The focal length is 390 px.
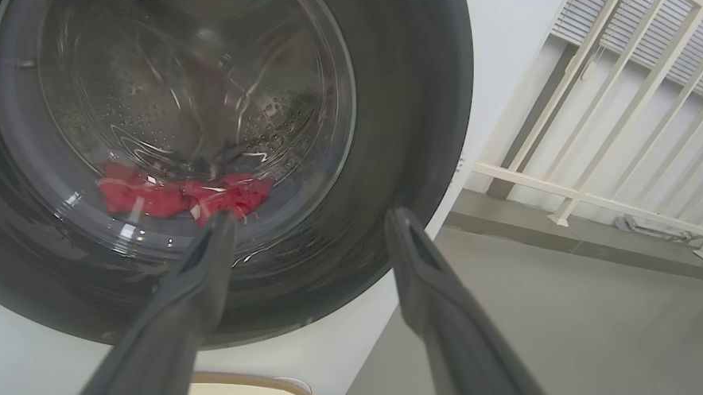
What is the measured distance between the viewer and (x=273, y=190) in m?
0.409

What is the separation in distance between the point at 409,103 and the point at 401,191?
0.081 metres

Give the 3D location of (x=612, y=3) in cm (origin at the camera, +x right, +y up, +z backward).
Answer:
(78.5, 58.1, -116.6)

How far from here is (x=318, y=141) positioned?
0.375 metres

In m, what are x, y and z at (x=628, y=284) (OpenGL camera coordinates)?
(0.997, -0.313, -1.519)

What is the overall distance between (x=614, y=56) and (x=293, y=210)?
1.359 m

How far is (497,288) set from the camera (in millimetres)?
1198

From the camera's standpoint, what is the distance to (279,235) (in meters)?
0.397

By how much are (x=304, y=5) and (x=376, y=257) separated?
0.236 meters

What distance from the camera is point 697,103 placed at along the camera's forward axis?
144.1 centimetres

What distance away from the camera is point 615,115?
1411 mm

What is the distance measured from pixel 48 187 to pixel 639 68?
1.643m

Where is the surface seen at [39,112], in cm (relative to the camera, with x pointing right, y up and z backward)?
(-27.7, 7.4, -30.7)

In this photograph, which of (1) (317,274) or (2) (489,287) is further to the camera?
(2) (489,287)

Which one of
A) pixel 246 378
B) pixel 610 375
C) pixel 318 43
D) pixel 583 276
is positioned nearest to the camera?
pixel 318 43

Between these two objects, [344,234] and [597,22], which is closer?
[344,234]

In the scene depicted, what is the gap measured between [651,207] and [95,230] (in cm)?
197.8

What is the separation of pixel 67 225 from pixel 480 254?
4.013 feet

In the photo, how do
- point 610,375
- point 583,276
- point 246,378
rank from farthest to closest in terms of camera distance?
point 583,276, point 610,375, point 246,378

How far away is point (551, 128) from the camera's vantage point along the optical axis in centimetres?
141.2

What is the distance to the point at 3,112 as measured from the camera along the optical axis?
276mm

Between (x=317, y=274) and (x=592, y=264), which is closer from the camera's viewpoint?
(x=317, y=274)

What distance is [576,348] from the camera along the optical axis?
1.095 metres
